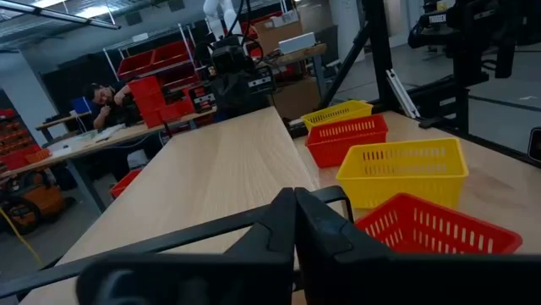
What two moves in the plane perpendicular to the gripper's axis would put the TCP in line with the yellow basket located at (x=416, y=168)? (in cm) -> Right: 21.2 centimeters and down: 10.8 centimeters.
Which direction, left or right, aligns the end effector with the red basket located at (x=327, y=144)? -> Right.
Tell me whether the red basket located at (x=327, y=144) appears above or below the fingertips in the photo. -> Above.
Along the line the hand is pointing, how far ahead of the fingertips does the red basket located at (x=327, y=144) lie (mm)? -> About 407 millimeters.
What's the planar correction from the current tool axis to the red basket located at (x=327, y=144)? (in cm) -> Right: 9.5 centimeters and down: 10.5 centimeters.
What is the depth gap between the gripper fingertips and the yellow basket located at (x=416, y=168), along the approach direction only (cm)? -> About 29.5 centimeters.
